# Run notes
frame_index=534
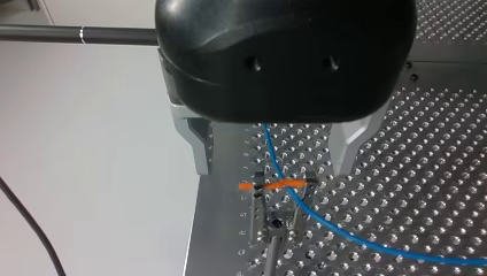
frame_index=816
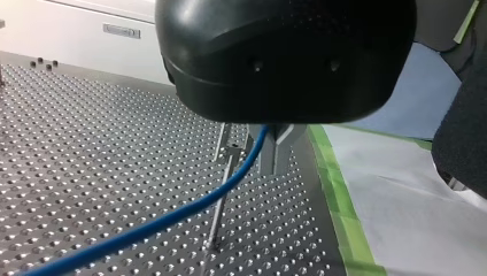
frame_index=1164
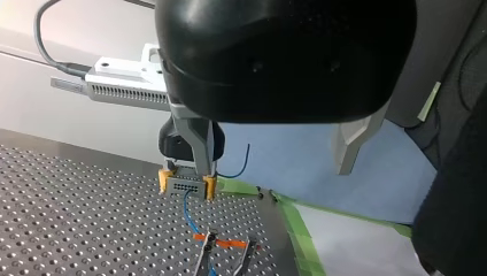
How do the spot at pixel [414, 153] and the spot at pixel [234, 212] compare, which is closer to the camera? Closer: the spot at pixel [234, 212]
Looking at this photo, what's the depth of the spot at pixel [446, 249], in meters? I'd estimate 0.656 m.
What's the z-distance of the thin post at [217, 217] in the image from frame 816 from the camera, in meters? About 0.359 m from the camera.
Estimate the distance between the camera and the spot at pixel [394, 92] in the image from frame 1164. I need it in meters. About 1.126 m.
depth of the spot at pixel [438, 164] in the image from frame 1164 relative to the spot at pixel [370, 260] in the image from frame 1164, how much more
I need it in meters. It's 0.414 m deeper.
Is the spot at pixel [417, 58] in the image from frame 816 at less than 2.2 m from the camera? Yes.
